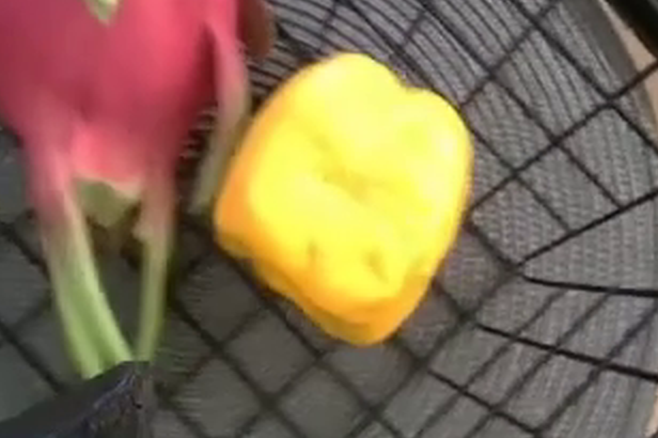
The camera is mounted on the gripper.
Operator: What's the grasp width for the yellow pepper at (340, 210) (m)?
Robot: Roughly 0.069 m.
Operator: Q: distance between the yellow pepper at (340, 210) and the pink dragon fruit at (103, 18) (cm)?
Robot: About 8.2 cm, straight-line.
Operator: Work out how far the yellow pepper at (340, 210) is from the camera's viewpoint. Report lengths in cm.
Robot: It's about 19.9 cm away.
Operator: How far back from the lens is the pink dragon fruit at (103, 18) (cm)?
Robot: Depth: 18.1 cm.
